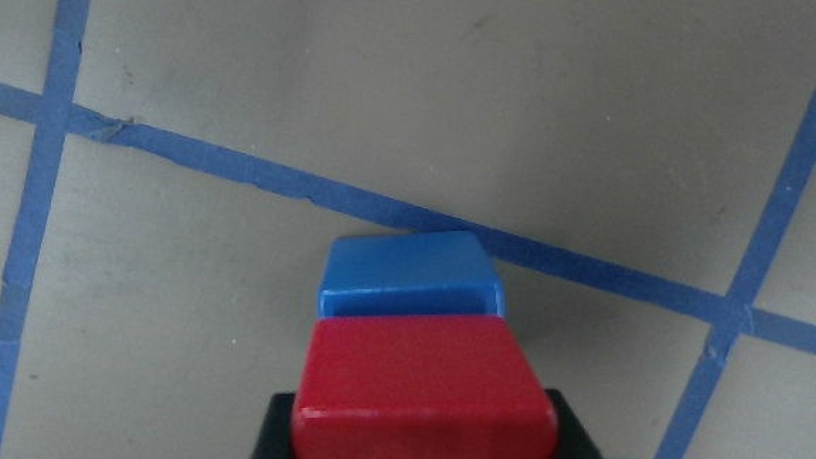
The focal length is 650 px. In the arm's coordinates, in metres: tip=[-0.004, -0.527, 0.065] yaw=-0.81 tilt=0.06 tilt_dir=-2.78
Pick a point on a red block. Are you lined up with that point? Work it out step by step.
Red block: pixel (427, 427)
Where the gripper would land: (415, 431)
Gap right in the picture ≈ 0.001 m
Gap up in the picture ≈ 0.017 m
Picture right, in the arm's axes = (cos(yaw), sin(yaw)) = (cos(-0.81), sin(-0.81)) = (0.689, -0.724)
Picture up, in the arm's axes = (-sin(yaw), cos(yaw)) = (0.724, 0.689)
Move = gap right × picture right + gap up × picture up = 0.001 × (0.689, -0.724) + 0.017 × (0.724, 0.689) = (0.013, 0.011) m
Goal = tip + move = (-0.004, -0.527) + (0.013, 0.011) = (0.009, -0.516) m
Distance to move = √(0.013² + 0.011²) = 0.017 m
Lined up (within 0.02 m)? 0.017 < 0.02, so yes
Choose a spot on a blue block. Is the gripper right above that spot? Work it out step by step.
Blue block: pixel (429, 274)
Where the gripper would land: (415, 431)
Gap right in the picture ≈ 0.006 m
Gap up in the picture ≈ 0.032 m
Picture right, in the arm's axes = (cos(yaw), sin(yaw)) = (cos(-0.81), sin(-0.81)) = (0.689, -0.724)
Picture up, in the arm's axes = (-sin(yaw), cos(yaw)) = (0.724, 0.689)
Move = gap right × picture right + gap up × picture up = 0.006 × (0.689, -0.724) + 0.032 × (0.724, 0.689) = (0.027, 0.018) m
Goal = tip + move = (-0.004, -0.527) + (0.027, 0.018) = (0.023, -0.509) m
Distance to move = √(0.027² + 0.018²) = 0.032 m
Lined up (within 0.02 m)? 0.032 ≥ 0.02, so no
